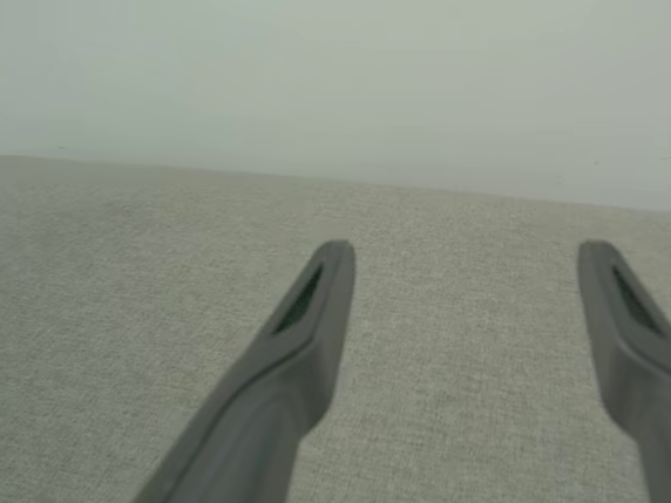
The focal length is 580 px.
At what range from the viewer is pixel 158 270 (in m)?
0.40

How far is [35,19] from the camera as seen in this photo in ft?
2.39

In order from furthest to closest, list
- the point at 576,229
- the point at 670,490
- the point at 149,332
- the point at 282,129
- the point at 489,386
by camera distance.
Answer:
the point at 282,129 → the point at 576,229 → the point at 149,332 → the point at 489,386 → the point at 670,490

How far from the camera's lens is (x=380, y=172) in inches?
26.26

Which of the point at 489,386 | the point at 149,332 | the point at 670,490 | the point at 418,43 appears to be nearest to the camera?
the point at 670,490

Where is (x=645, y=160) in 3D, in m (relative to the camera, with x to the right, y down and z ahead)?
(0.320, -0.096, 0.547)

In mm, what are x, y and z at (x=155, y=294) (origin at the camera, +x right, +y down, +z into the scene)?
(-105, 25, 373)

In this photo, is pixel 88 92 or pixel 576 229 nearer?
pixel 576 229

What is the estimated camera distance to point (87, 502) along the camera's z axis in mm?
262

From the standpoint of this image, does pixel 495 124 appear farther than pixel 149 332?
Yes

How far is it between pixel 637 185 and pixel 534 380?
39.0 cm

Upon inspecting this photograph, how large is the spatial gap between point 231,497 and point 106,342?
0.962 feet

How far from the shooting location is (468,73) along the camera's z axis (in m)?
0.57

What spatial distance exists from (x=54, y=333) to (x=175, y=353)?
0.07 meters

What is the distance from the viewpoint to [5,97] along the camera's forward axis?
815mm

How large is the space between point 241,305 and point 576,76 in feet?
1.30

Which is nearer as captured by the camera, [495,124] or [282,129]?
[495,124]

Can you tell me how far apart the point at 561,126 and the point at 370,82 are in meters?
0.21

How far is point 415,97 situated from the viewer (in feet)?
1.98

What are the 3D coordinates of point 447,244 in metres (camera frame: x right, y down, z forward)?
(0.076, -0.005, 0.389)

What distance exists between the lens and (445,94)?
23.20 inches

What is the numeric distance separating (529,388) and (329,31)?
455 mm

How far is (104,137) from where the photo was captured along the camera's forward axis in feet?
2.59
